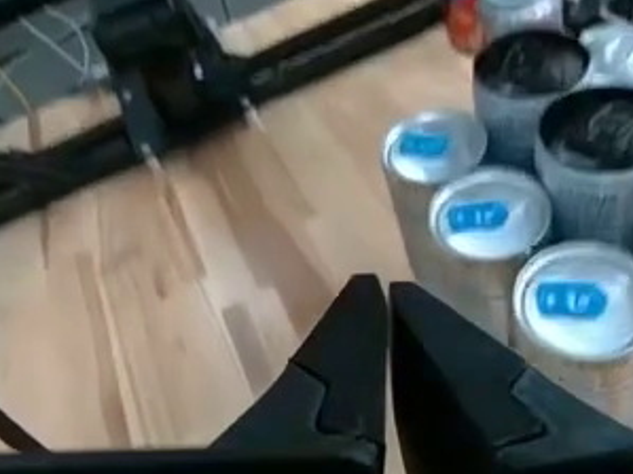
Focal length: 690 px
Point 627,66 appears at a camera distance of thirty-five centimetres.
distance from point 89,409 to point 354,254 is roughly twenty-two centimetres
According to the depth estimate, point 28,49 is two hundred eighty centimetres from the camera.
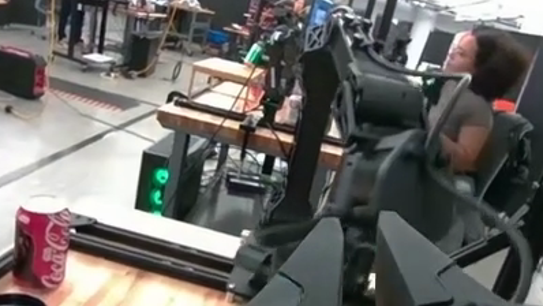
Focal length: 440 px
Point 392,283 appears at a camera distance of seven centimetres.
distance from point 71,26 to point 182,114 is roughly four hundred thirty-two centimetres
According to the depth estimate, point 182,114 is one hundred eighty centimetres from the camera.
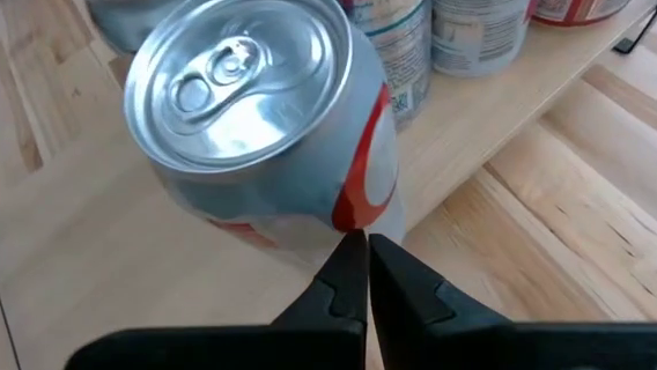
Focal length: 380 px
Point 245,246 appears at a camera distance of twenty centimetres.
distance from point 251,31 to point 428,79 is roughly thirteen centimetres
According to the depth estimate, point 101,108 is thirty-three centimetres from the camera.
